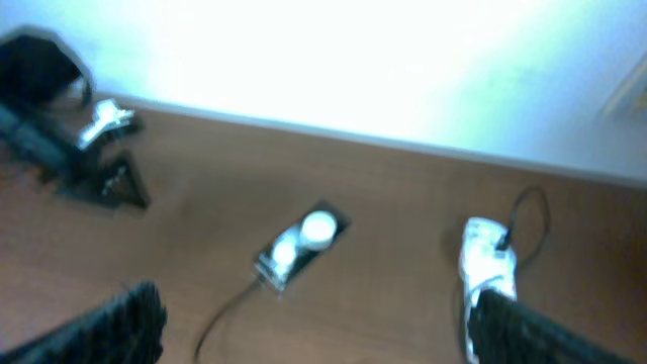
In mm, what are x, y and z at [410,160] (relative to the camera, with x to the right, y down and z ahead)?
(183, -43, 665)

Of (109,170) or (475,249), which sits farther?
(475,249)

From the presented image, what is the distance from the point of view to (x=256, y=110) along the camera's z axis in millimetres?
727

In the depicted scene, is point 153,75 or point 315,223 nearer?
point 315,223

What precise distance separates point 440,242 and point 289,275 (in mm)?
253

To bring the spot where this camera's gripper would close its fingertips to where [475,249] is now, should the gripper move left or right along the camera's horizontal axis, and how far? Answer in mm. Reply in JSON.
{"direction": "right", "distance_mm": 222}

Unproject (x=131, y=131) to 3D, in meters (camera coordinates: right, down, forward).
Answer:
(-0.258, -0.067, 0.446)

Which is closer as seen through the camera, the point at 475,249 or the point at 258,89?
the point at 475,249

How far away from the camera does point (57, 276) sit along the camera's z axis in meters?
0.49

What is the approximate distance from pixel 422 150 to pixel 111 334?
2.208ft

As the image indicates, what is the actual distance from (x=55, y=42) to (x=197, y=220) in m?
0.31

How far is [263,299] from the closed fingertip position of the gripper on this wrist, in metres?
0.41

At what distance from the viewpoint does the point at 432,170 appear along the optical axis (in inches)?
25.55

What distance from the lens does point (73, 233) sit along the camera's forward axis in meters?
0.54

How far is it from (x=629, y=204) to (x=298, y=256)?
24.11 inches

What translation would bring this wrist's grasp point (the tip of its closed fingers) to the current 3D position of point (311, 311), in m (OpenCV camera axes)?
(-0.012, 0.150, 0.370)

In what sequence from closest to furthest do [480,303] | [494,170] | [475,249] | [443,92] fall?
[480,303] → [475,249] → [443,92] → [494,170]

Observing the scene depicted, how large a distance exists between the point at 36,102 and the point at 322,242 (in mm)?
408

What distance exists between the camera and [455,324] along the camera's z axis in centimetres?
45.6

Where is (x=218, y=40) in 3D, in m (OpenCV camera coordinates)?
(-0.194, -0.267, 0.622)

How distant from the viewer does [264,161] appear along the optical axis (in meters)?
0.66

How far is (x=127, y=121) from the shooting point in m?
0.44

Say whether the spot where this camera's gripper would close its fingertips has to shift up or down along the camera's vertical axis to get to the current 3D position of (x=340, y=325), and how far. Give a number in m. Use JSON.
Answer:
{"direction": "down", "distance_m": 0.165}

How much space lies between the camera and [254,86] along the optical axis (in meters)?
0.68

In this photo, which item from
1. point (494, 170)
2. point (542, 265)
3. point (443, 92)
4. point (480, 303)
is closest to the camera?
point (480, 303)

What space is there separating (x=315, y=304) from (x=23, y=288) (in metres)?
0.43

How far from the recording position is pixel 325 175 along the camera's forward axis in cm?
63.5
